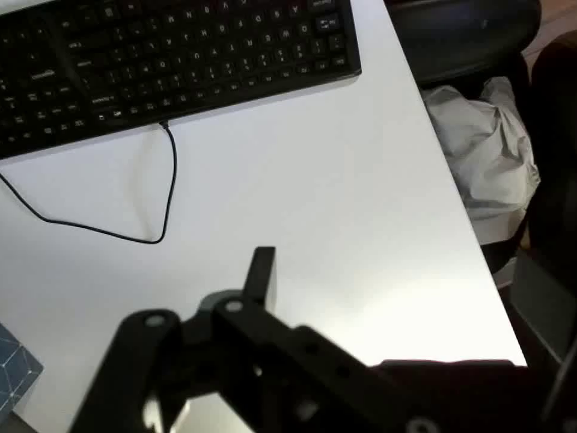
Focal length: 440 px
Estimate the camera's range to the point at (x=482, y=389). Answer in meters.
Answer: Roughly 0.087 m.
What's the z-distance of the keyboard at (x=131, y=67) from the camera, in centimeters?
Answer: Roughly 46.9 cm.
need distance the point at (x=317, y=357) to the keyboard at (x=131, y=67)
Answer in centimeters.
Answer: About 45.5 cm.
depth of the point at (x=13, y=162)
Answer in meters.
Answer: The depth is 0.547 m.
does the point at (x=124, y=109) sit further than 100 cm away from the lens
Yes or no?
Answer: No
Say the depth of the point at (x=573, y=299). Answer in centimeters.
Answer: Close to 12.2 cm.
